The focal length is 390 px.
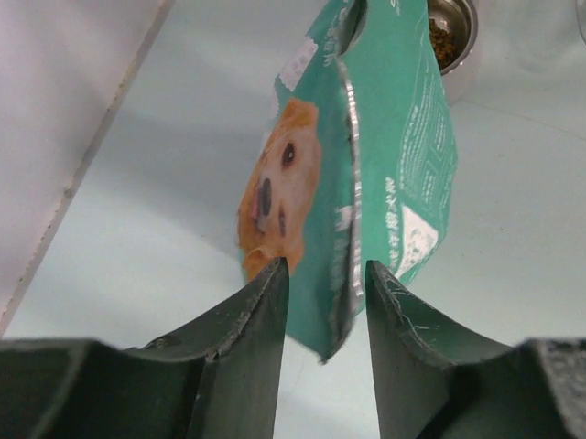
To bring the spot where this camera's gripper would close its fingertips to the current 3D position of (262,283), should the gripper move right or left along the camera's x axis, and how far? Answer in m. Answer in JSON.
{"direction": "left", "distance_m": 0.020}

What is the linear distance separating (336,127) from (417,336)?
109 millimetres

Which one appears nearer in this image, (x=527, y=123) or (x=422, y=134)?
(x=422, y=134)

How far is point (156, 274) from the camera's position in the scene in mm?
536

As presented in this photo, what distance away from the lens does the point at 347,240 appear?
0.156 meters

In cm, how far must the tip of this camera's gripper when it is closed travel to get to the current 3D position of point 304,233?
3.7

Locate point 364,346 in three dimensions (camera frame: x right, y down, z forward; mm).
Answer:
(84, 147, 451)

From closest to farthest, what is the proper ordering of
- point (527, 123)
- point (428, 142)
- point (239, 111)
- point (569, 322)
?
point (428, 142) < point (569, 322) < point (527, 123) < point (239, 111)

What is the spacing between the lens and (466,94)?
462 millimetres

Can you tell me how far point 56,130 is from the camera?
55.7 centimetres

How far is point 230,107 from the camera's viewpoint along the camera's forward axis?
0.546m

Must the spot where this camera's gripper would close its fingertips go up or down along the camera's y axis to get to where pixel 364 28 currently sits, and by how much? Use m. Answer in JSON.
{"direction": "up", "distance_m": 0.100}

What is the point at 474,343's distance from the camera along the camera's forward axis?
0.230 ft

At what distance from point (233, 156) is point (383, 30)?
1.231 ft

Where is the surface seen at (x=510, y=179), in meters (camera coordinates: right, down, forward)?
(0.252, -0.046, 0.434)

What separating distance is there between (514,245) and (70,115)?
59.6 centimetres

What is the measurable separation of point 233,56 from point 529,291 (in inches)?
19.04

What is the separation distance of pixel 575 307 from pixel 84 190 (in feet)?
2.115

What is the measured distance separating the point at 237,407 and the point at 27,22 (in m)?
0.556

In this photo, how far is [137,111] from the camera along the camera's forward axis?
0.586 meters

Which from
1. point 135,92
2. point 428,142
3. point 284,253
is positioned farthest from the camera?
point 135,92

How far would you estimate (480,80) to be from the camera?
1.511 ft

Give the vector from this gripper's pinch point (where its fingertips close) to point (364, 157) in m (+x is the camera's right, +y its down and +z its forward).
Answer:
(0.020, -0.045, 0.020)

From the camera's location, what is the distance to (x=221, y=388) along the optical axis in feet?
0.204

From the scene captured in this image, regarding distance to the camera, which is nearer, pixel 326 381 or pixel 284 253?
pixel 284 253

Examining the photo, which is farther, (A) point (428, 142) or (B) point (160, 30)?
(B) point (160, 30)

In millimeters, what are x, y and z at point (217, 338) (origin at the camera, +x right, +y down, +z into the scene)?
(-14, 23, 77)
